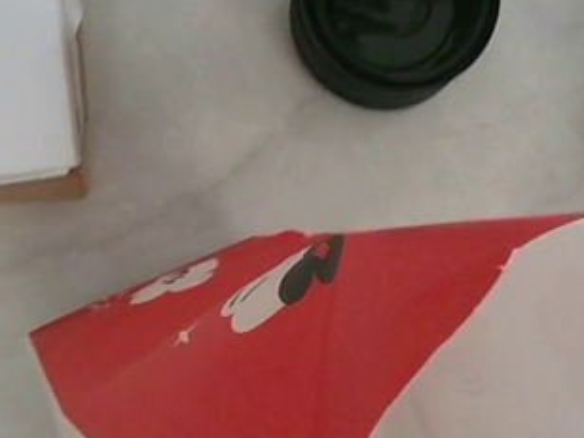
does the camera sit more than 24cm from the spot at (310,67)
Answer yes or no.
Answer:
Yes.
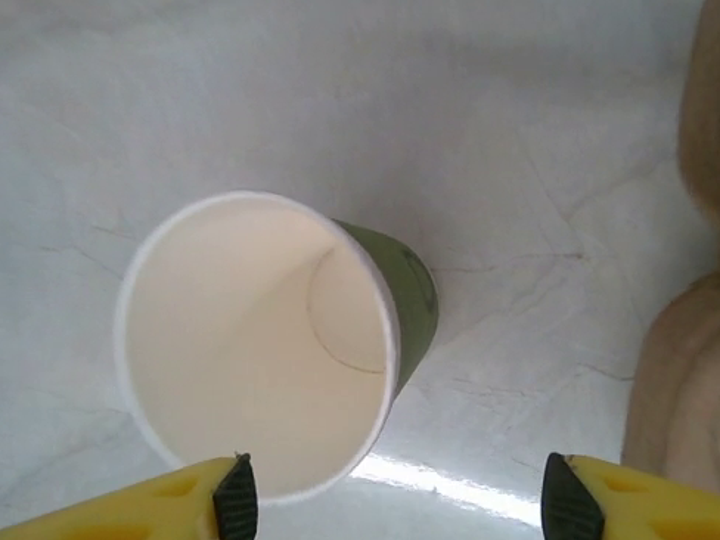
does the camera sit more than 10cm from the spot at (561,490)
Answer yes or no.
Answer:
No.
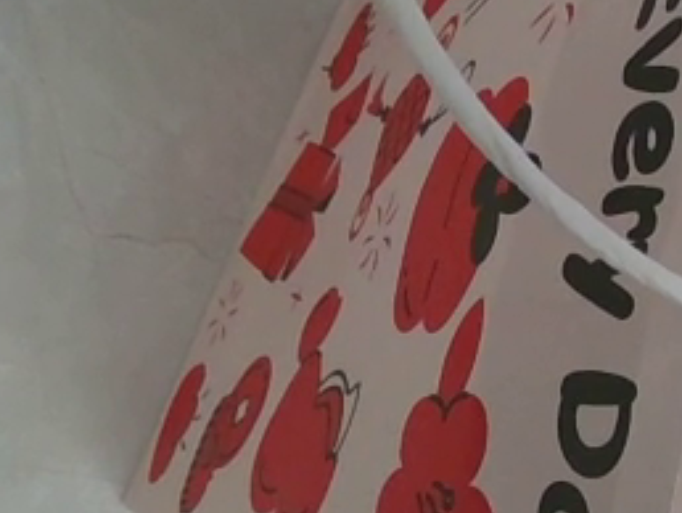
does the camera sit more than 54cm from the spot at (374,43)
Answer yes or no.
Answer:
No.
